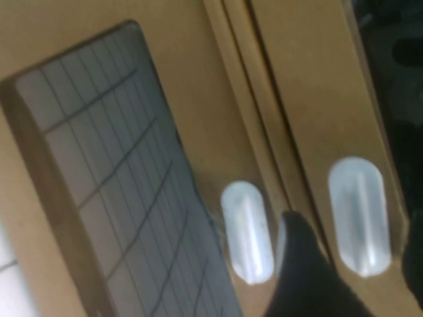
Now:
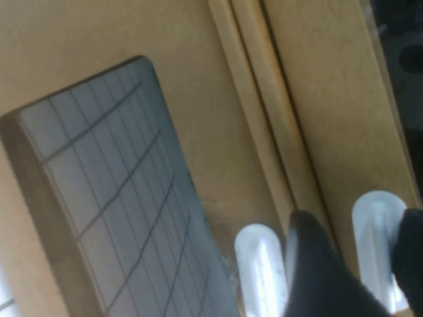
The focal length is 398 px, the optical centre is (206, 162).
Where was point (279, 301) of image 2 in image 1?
[261, 253]
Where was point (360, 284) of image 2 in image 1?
on the gripper
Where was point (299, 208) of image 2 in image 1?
[279, 165]
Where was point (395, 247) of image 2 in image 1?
moved
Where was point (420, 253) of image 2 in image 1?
on the gripper
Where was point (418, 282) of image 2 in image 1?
on the gripper
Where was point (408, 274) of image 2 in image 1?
on the gripper
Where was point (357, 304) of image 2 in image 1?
on the gripper
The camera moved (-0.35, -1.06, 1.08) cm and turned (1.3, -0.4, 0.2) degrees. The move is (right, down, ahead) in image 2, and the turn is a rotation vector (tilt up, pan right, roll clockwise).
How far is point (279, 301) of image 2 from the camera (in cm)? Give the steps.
Match in image 1: (261, 253)
Lens distortion: small
Without the rotation = (261, 253) rotated by (-1.3, 0.4, -0.2) degrees = (264, 262)
Shift in y = 262 - 301 = -39 px
Pixels from centre = 262 - 162 = 100 px
Depth = (focal length × move down - pixels from centre × move ahead) / shift = (398 × (-1.06) - 100 × 1.08) / (-39) = (-421.88 - 108) / (-39) = -529.88 / (-39) = 13.6 cm
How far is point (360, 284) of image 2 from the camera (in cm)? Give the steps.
Match in image 1: it moves with the camera, so can't triangulate
Depth by eye ≈ 7.6 cm
